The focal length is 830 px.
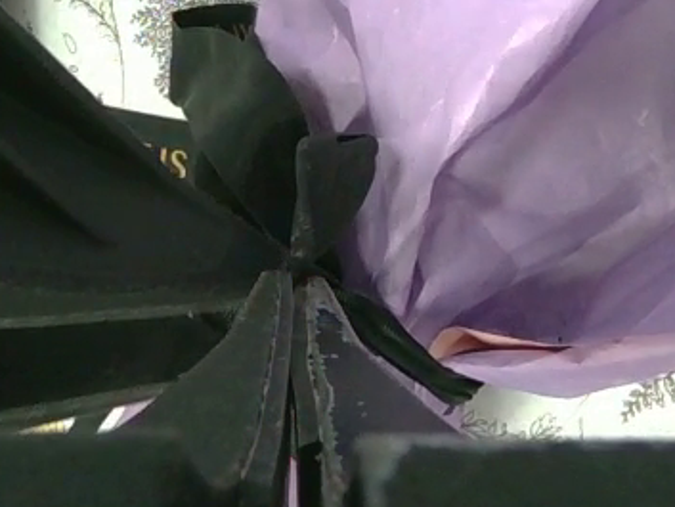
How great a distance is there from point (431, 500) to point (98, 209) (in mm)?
123

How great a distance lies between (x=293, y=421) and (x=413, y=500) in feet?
0.175

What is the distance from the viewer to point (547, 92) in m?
0.163

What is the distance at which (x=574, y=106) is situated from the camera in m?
0.162

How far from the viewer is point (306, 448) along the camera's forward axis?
7.6 cm

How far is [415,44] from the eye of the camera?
0.168 meters

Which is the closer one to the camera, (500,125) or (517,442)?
(517,442)

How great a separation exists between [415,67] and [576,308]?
6.4cm

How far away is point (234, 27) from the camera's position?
19.9 cm

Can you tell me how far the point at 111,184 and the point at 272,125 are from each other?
1.48 inches

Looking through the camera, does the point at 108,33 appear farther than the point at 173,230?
Yes

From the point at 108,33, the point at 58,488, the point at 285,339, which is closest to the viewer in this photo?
the point at 58,488

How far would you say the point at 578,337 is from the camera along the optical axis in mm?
188

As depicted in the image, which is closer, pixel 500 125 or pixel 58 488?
pixel 58 488

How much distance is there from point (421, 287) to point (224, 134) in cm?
5.4

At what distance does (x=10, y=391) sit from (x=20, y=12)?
19.0cm

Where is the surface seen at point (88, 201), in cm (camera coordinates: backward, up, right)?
(-14.5, 0.9, -4.4)

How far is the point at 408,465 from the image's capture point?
34 millimetres

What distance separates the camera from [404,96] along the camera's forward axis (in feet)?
0.558

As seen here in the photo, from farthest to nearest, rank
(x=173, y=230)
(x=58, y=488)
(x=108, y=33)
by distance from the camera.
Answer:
(x=108, y=33) → (x=173, y=230) → (x=58, y=488)

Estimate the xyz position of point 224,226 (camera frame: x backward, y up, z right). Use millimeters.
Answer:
(-159, 5, -22)

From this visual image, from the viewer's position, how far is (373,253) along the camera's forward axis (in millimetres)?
177

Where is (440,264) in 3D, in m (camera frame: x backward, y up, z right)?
(-0.178, -0.002, 0.022)
